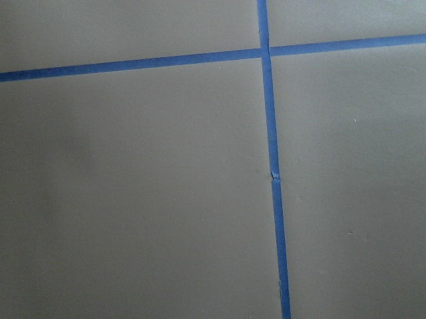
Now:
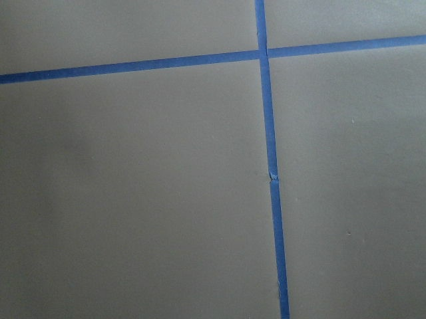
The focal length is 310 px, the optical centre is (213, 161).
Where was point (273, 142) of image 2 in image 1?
[274, 141]
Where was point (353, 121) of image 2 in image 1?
[355, 120]
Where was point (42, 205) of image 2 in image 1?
[43, 203]
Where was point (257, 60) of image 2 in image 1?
[259, 59]
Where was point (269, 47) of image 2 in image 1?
[271, 45]
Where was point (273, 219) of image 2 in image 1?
[275, 218]
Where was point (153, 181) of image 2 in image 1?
[154, 179]
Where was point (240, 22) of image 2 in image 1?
[242, 20]
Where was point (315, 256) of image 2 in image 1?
[316, 255]
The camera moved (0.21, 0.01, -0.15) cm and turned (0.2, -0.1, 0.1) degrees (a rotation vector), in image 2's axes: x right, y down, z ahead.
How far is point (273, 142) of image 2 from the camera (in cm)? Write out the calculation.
Match in image 1: (274, 141)
Lens distortion: small
Corrected for the turn = (274, 141) rotated by (-0.2, 0.1, -0.1) degrees = (275, 142)
Parallax in x = 275 - 273 = 2 px, too small to triangulate
Depth by eye ~ 34.2 cm
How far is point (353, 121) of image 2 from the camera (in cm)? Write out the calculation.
Match in image 1: (355, 120)
Lens distortion: small
Corrected for the turn = (355, 120) rotated by (-0.2, 0.1, -0.1) degrees = (356, 121)
Parallax in x = 356 - 353 = 3 px, too small to triangulate
Depth by eye ~ 34.0 cm
